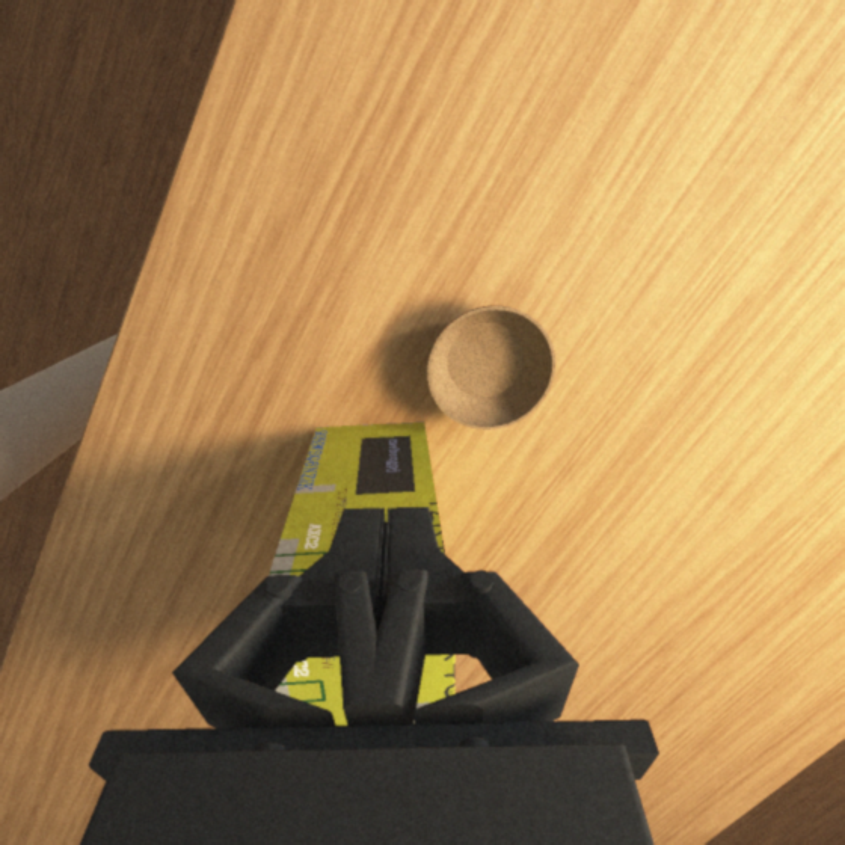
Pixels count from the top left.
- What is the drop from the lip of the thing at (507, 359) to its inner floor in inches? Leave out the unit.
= 0.9
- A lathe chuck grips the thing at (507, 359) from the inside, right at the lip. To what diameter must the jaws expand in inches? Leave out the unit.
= 3.2
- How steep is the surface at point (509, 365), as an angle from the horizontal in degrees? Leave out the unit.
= 0
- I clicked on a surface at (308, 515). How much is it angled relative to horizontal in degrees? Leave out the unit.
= 90
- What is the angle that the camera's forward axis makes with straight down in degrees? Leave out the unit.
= 24
